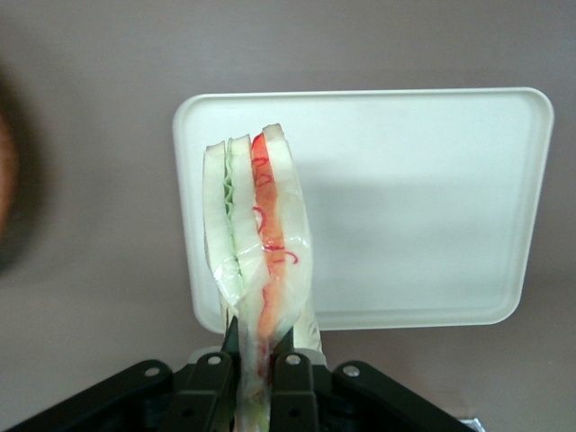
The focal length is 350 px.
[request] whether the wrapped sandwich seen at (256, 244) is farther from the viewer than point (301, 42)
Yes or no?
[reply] No
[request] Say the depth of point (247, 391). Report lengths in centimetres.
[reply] 12.0
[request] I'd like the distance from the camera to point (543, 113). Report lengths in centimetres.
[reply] 35.6
